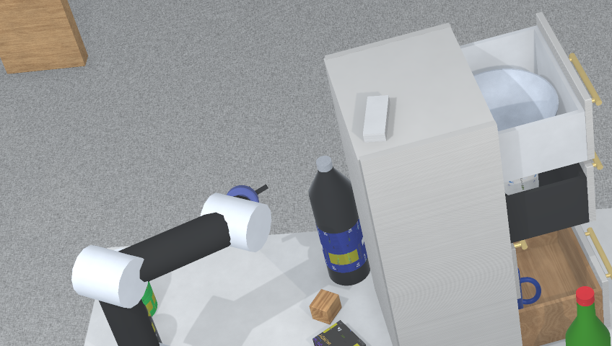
### Check if the bottle at pixel (338, 225) is closer to camera than pixel (184, 67). Return a boolean.
True

### Check if pixel (98, 76) is closer to camera than the block at pixel (376, 118). Return a boolean.
False

### Check if pixel (368, 264) is closer to camera than pixel (239, 178). Return a boolean.
True

